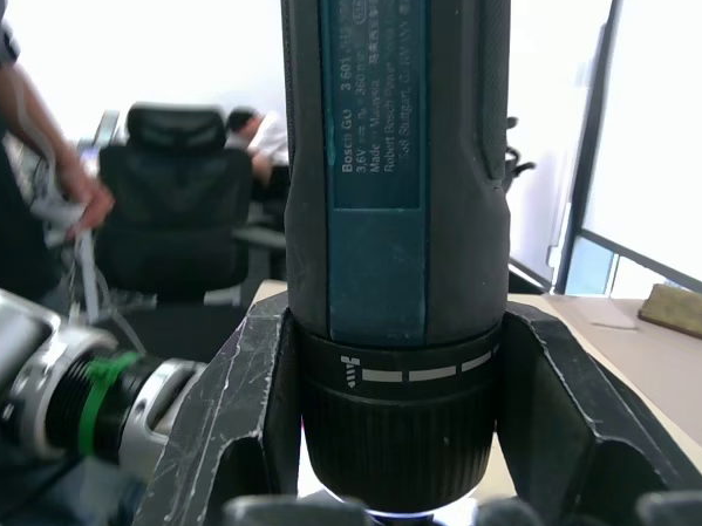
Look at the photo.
How far from the surface at <363, 373> is the surface at <427, 430>? Answer in centimetres.
=> 1.4 cm
Does the gap between the lens and the surface at <504, 211> exceed 14 cm?
[A] Yes
[B] No
=> B
Can you tell how far the surface at <363, 373> is from the camera?
[A] 7.1 cm
[B] 13.0 cm
=> A
Camera distance of the surface at <474, 156>?
[A] 19.2 cm
[B] 9.2 cm
[C] 13.3 cm
[D] 6.3 cm
=> D
Between the surface at <386, 195> and the surface at <474, 156>, what's the distance? Answer in centimetres.
=> 1.3 cm
Compute the depth of the surface at <329, 120> in camera coordinates.
[A] 6.3 cm
[B] 0.9 cm
[C] 1.7 cm
[D] 3.3 cm
=> A
Please determine whether the surface at <427, 430> is closer to the camera than the surface at <626, 241>.
[A] No
[B] Yes
=> B
Along the viewing direction, how far away is the surface at <386, 195>?
[A] 3.1 cm
[B] 6.4 cm
=> B
